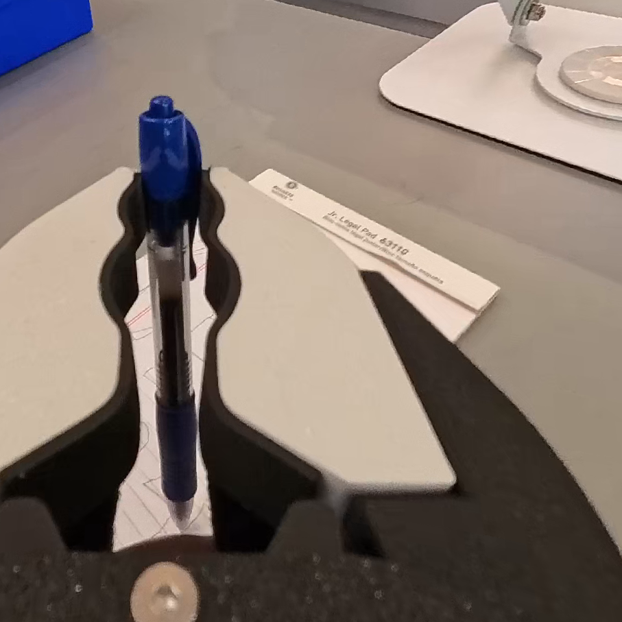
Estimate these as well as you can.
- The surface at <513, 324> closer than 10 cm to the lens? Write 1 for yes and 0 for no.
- 0
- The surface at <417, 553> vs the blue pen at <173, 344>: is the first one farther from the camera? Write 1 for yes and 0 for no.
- 0
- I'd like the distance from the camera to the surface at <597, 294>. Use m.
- The depth of the surface at <597, 294> is 0.261 m.
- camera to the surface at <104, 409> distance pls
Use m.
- From the lens, the surface at <104, 409> is about 0.069 m away.
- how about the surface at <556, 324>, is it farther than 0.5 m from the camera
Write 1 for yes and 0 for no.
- 0
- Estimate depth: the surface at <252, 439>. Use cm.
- The surface at <252, 439> sits 7.1 cm from the camera.
